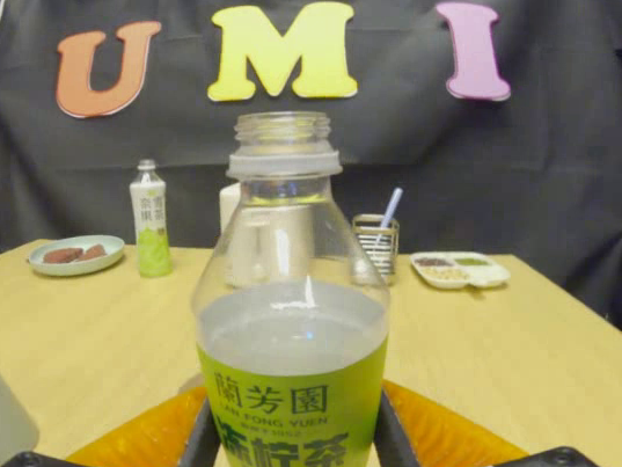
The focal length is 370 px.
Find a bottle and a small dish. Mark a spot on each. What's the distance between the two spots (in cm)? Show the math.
Bottle: at (291, 318), depth: about 9.6 cm
Small dish: at (451, 271), depth: about 58.2 cm
Gap across the image: about 25.8 cm
Depth gap = 58.2 - 9.6 = 48.6 cm
Straight-line distance = sqrt(gap across the image^2 + depth gap^2) = sqrt(25.8^2 + 48.6^2) = 55.0 cm
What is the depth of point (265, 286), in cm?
9.9
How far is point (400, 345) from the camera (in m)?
0.389
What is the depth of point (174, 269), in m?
0.660
